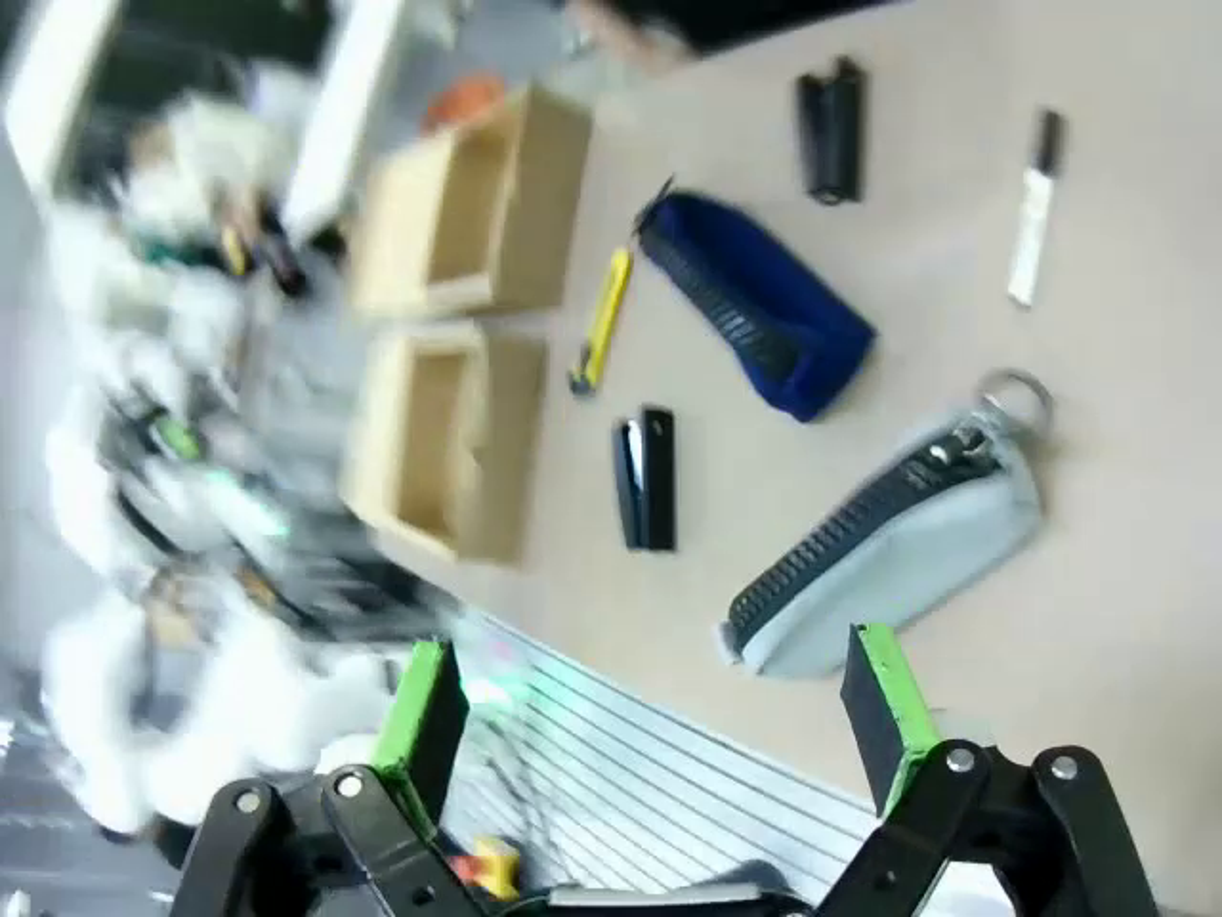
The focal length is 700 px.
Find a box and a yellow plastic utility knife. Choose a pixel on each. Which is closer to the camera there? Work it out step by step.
Box: at (464, 228), depth ≈ 85.9 cm
Yellow plastic utility knife: at (587, 373), depth ≈ 68.0 cm
Comparison: 68.0 < 85.9
Closer: yellow plastic utility knife
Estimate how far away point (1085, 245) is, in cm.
33.1
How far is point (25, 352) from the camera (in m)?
3.968
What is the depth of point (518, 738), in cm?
97.7
